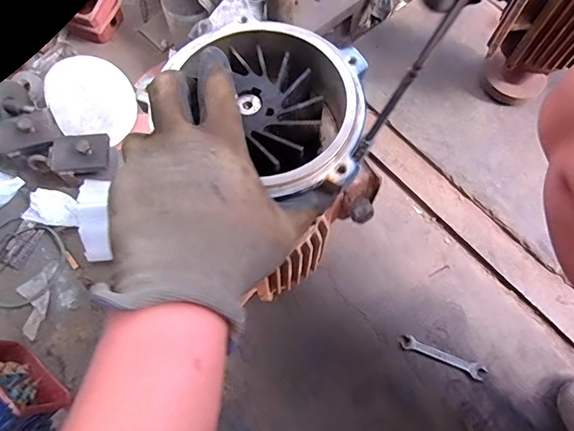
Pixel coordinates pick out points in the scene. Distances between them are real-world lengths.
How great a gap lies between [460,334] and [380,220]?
0.23 metres

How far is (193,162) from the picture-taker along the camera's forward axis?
0.26m

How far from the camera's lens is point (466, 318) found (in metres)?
0.69

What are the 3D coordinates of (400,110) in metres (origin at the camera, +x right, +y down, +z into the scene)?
(0.222, -0.205, 0.819)

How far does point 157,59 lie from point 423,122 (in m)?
0.57

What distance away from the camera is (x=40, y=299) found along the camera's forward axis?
699 millimetres

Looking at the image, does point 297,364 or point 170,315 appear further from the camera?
point 297,364

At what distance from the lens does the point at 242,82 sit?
0.32 meters

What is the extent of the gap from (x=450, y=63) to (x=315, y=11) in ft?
0.95

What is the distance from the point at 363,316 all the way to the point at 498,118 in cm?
47.6

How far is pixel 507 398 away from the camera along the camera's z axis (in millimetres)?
643

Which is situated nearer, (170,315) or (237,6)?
(170,315)

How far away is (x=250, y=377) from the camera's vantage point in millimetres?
653

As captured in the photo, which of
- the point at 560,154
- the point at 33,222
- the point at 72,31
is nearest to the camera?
the point at 560,154

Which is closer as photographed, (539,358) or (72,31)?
(539,358)

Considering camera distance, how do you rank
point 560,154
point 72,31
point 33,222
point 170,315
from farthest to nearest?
point 72,31
point 33,222
point 560,154
point 170,315

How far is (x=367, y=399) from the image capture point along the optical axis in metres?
0.64

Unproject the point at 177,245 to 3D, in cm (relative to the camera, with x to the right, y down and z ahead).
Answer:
(-6.2, 1.7, 23.6)

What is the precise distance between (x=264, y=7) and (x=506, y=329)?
0.69 m

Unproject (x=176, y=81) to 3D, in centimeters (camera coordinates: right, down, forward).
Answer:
(-7.3, -8.8, 27.4)

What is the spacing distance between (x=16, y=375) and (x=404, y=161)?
0.67 metres

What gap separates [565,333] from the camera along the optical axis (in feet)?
2.21

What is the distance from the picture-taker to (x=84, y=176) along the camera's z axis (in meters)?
0.76
